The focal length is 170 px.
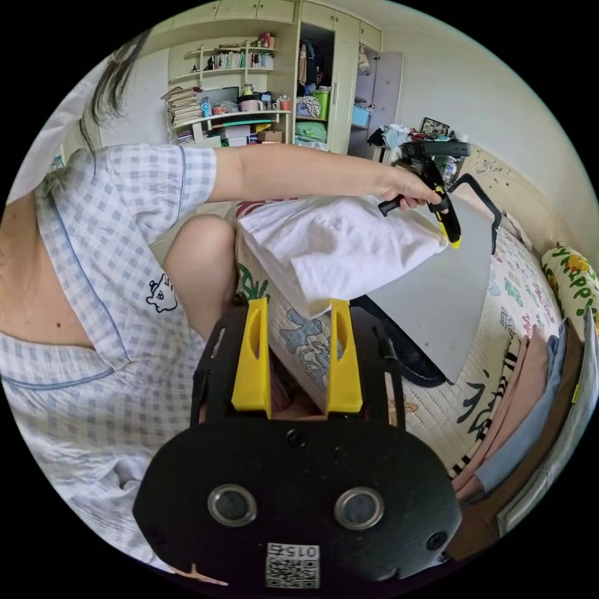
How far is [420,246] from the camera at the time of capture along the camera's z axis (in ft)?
1.109

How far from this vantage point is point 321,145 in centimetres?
130.6

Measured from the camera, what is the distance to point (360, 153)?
258.2cm

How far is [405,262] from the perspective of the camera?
1.015 feet

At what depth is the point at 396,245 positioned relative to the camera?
0.336m
